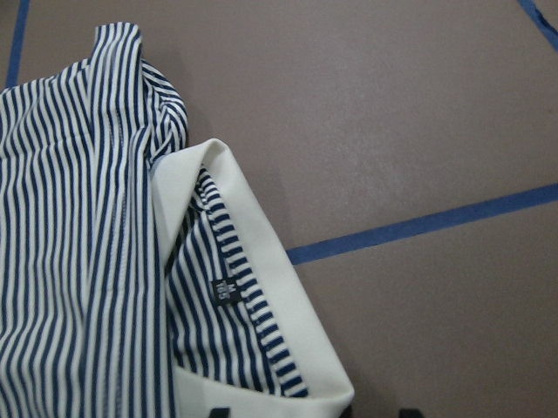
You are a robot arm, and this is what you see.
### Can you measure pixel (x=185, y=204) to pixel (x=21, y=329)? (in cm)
10.7

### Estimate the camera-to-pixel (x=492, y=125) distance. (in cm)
23.9

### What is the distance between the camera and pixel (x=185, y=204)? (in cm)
22.5

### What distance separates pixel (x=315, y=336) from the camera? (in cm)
19.4

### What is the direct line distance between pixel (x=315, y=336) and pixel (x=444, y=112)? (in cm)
15.7

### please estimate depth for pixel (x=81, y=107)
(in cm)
26.2

